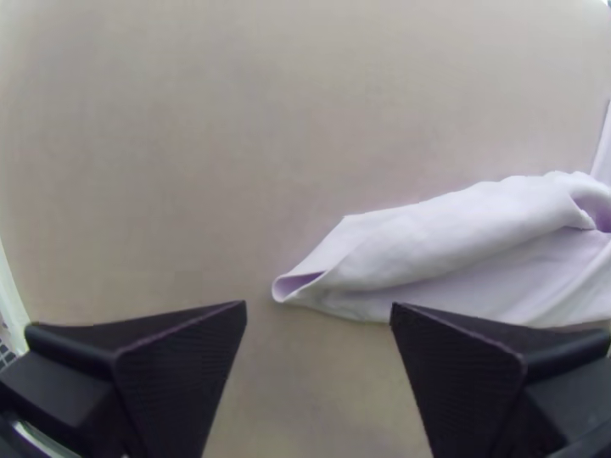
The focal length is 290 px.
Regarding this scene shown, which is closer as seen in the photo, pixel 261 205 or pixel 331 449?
pixel 261 205

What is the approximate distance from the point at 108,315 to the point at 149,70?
0.140 m

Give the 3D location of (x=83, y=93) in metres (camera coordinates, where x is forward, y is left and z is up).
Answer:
(0.116, 0.125, 0.076)

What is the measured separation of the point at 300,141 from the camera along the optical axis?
14.3cm

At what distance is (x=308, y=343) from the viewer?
16.4 centimetres

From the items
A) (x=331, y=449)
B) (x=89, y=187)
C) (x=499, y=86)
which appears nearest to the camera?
(x=89, y=187)

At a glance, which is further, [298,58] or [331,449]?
[331,449]

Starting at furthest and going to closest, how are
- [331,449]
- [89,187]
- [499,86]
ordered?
[331,449] > [499,86] > [89,187]

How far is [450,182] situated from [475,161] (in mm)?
27

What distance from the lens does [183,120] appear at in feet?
0.429

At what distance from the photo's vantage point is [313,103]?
141 mm

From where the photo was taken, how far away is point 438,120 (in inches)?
6.06

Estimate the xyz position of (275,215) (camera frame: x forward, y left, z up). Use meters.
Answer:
(0.148, 0.015, 0.007)

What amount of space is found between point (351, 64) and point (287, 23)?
4.3 centimetres

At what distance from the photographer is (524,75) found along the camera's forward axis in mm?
160

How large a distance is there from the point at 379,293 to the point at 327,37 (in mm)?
142

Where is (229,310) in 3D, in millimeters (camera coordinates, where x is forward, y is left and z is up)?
(90, 25, -26)

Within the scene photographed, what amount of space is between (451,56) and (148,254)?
217mm

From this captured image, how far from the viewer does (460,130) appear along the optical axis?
0.517 ft

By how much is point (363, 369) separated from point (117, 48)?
0.817 ft

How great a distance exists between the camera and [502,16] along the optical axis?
5.85 inches

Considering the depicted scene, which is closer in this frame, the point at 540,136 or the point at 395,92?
the point at 395,92

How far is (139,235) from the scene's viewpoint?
0.447ft
